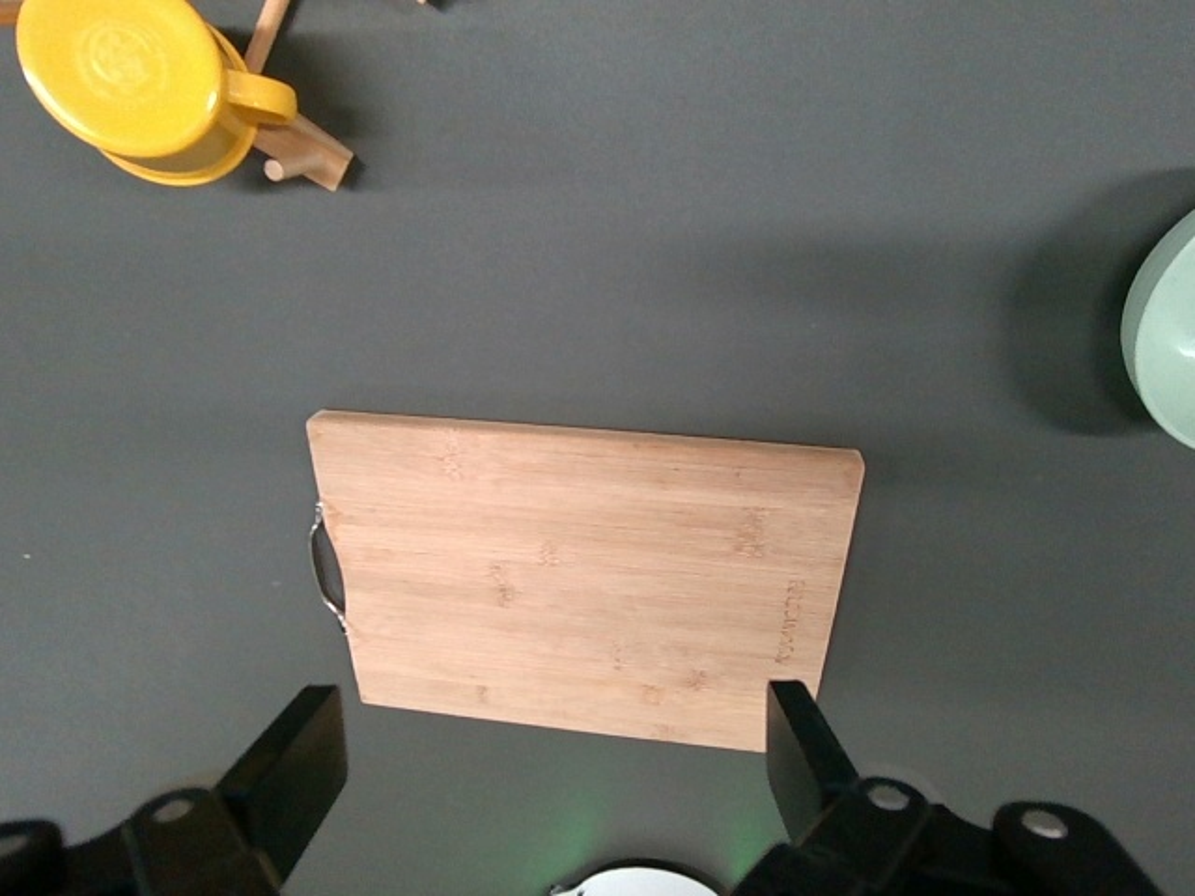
The estimate for the length of the bamboo board @ (583, 575) is 35 cm.
The z-distance from the camera to the bamboo board @ (583, 575) is 46 cm.
The bamboo board @ (583, 575) lies at a distance from the round mint-green bowl @ (1167, 329) of about 34 cm.
